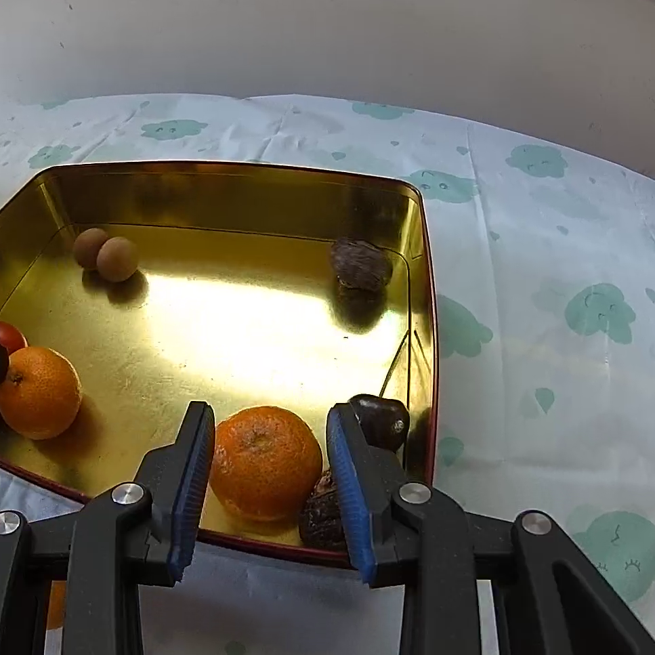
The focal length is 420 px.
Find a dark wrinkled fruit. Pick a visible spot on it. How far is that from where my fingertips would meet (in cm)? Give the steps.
Where the fingertips would meet: at (274, 423), depth ≈ 12.9 cm
Dark wrinkled fruit: at (360, 265), depth ≈ 20.3 cm
Forward = object depth - fingertip depth = 20.3 - 12.9 = 7.4 cm
Right of the fingertips ≈ 4.3 cm
Down from the fingertips ≈ -5.8 cm
Straight-line distance = sqrt(forward^2 + right^2 + down^2) = sqrt(7.4^2 + 4.3^2 + (-5.8)^2) = 10.3 cm
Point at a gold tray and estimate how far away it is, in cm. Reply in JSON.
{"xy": [231, 314], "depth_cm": 21.3}
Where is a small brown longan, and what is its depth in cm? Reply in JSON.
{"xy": [119, 259], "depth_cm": 21.9}
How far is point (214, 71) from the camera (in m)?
0.513
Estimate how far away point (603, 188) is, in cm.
28.2
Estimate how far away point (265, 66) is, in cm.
48.7
